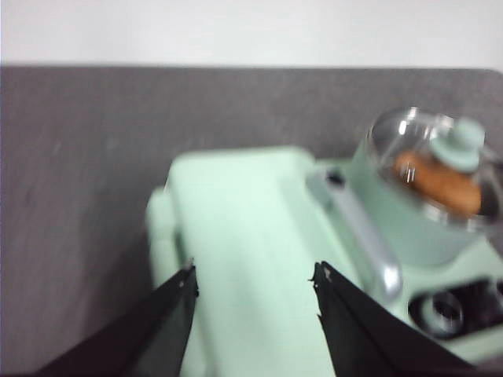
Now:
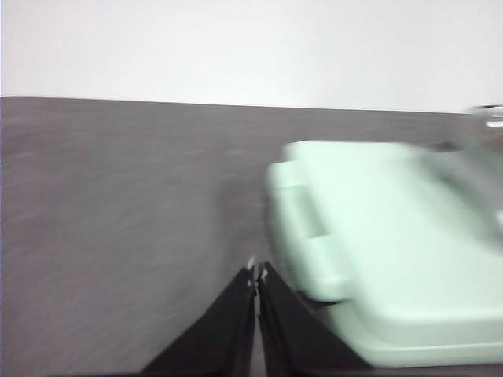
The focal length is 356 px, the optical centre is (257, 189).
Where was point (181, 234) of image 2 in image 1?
[36, 283]
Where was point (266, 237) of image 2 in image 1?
[144, 274]
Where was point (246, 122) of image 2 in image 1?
[128, 94]
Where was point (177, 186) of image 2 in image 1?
[31, 206]
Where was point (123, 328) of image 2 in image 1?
out of view
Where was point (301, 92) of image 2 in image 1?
[197, 48]
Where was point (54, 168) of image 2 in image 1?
out of view
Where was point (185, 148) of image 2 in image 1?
[45, 142]
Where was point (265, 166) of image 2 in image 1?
[149, 163]
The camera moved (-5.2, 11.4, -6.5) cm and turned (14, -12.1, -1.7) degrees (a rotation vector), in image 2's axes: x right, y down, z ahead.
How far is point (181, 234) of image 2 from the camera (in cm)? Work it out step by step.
Match in image 1: (36, 283)
Lens distortion: small
With the camera's turn undone = (36, 283) rotated by (-14, 12.1, 1.7) degrees = (111, 363)
Shift in y = 363 - 234 = 129 px
Pixels from centre = 363 - 189 = 174 px
Depth = (focal length · move down - pixels from centre · move ahead) / shift = (356 · 11.4 - 174 · (-6.5)) / 129 = (4058.4 - (-1131)) / 129 = 5189.4 / 129 = 40.2 cm
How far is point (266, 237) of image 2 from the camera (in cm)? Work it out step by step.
Match in image 1: (144, 274)
Lens distortion: small
With the camera's turn undone = (144, 274) rotated by (-14, 12.1, 1.7) degrees = (213, 365)
Shift in y = 365 - 237 = 128 px
Pixels from centre = 365 - 189 = 176 px
Depth = (focal length · move down - pixels from centre · move ahead) / shift = (356 · 11.4 - 176 · (-6.5)) / 128 = (4058.4 - (-1144)) / 128 = 5202.4 / 128 = 40.6 cm
